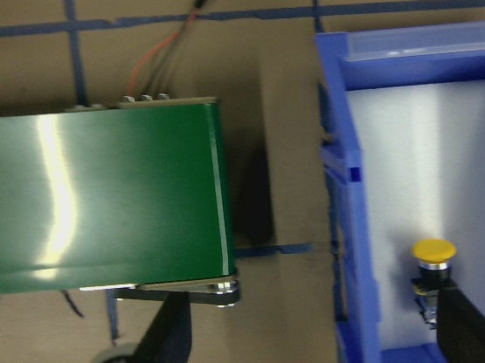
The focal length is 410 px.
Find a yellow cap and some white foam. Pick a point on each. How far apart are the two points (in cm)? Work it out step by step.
Yellow cap: pixel (433, 251), depth ≈ 38.0 cm
White foam: pixel (438, 140), depth ≈ 39.0 cm
Difference across the image ≈ 10.4 cm
Depth difference = 39.0 - 38.0 = 1.0 cm
Straight-line distance = √(difference across the image² + depth difference²) = √(10.4² + 1.0²) = 10.4 cm
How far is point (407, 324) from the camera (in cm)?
41.0
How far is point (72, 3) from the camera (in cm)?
39.0
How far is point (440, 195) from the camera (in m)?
0.396
